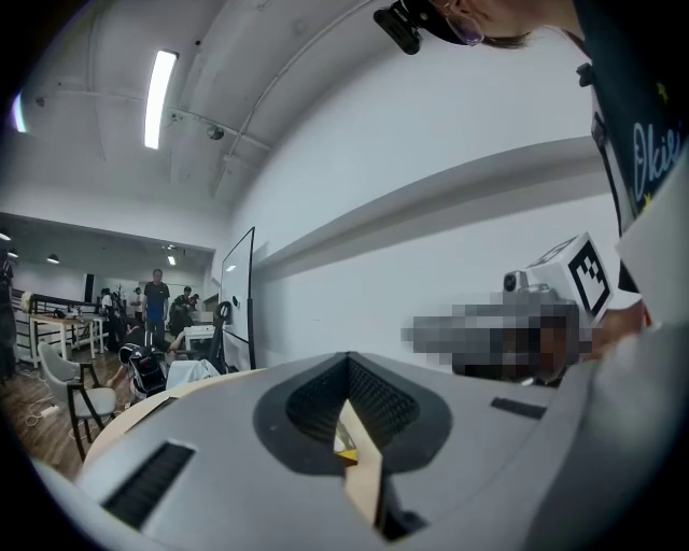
### Could you estimate how far the point at (x=267, y=238) is from the camera? Report lengths in meters.
The point at (x=267, y=238) appears at a camera distance of 1.26 m.

### What depth does the camera see the point at (x=379, y=137) at? Report lengths in meters.
The point at (x=379, y=137) appears at a camera distance of 0.64 m.

### Need depth of the point at (x=326, y=236) from the camera. Report lengths in meters.
In this image, the depth of the point at (x=326, y=236) is roughly 0.94 m.

